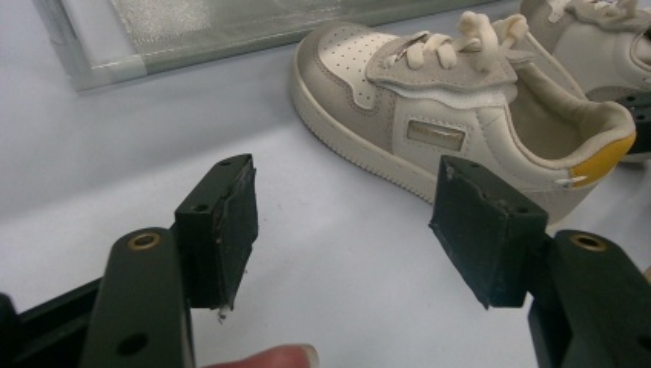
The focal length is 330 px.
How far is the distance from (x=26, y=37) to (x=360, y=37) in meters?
0.18

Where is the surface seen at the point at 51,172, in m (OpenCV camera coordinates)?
(-0.120, -0.005, 0.144)

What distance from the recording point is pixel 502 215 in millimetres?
75

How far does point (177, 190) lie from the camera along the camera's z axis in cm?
15.2

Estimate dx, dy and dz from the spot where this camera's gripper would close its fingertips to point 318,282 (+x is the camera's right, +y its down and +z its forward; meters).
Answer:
(-0.008, 0.047, 0.035)

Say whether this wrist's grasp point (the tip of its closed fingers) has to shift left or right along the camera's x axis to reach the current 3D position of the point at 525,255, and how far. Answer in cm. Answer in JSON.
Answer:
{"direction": "right", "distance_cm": 4.1}

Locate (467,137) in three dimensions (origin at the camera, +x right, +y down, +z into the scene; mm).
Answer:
(58, -19, 135)

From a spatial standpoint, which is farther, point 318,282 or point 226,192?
point 318,282

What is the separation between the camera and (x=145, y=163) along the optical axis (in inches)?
6.12

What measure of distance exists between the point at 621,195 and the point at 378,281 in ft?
0.60

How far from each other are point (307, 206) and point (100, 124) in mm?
108

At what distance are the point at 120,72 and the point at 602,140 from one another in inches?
8.64

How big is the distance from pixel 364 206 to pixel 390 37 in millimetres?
86

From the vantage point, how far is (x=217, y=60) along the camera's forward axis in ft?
0.66

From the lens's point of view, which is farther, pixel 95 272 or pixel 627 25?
pixel 627 25

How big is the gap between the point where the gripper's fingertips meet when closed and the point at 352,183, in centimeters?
6.7

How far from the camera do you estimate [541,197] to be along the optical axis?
5.16 inches

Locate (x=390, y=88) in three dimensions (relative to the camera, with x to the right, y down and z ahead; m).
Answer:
(0.028, -0.041, 0.142)

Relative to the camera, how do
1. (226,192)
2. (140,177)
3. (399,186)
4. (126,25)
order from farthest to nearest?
(126,25) → (399,186) → (140,177) → (226,192)

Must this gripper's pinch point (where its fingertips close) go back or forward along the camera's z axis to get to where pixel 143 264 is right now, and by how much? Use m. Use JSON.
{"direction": "back", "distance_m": 0.043}

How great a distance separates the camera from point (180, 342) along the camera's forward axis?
49mm

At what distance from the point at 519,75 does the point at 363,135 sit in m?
0.08

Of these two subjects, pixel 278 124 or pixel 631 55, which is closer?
pixel 278 124

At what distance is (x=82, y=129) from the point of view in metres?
0.16

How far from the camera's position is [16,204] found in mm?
134

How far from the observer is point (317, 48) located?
6.70 inches

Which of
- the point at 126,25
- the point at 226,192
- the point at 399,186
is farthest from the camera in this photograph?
the point at 126,25
